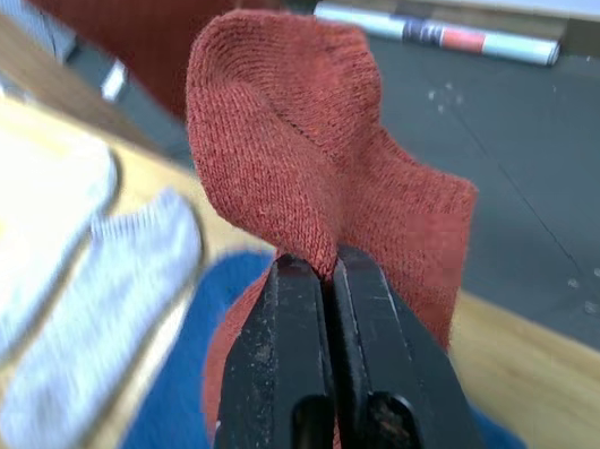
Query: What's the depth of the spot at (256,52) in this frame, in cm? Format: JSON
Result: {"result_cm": 11.0}
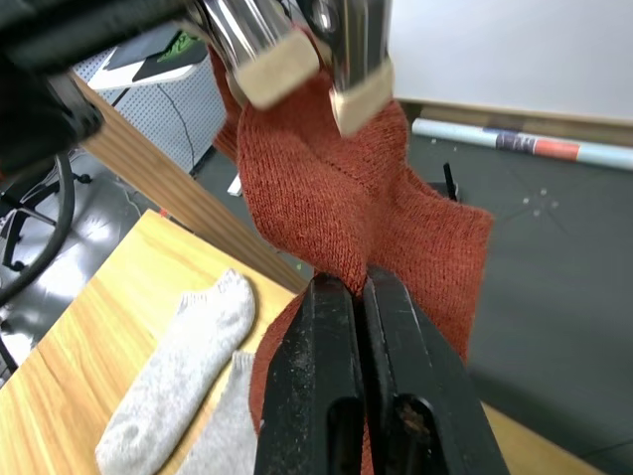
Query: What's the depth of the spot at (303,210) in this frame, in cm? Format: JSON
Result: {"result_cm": 9.5}
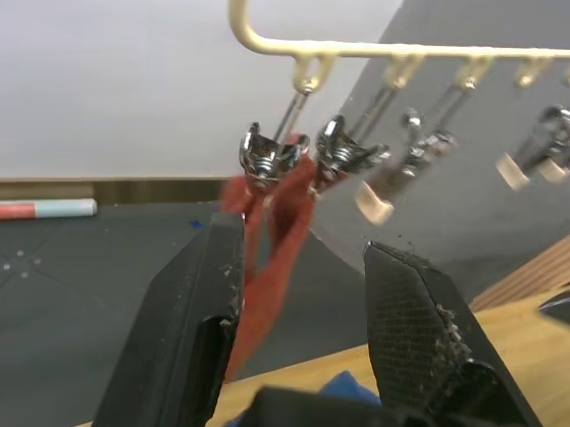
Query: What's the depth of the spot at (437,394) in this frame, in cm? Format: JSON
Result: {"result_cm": 6.5}
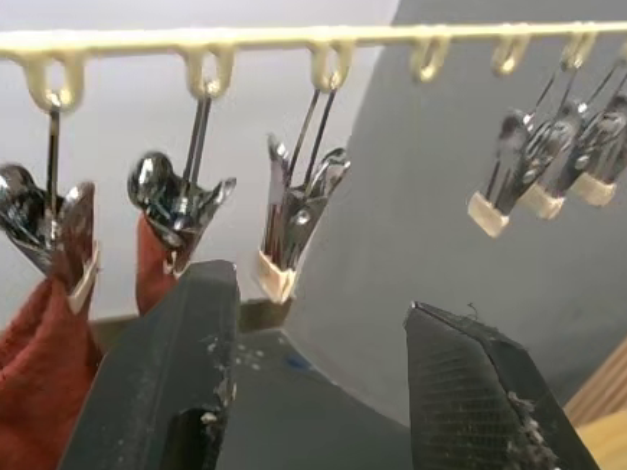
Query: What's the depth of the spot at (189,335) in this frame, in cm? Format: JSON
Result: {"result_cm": 7.2}
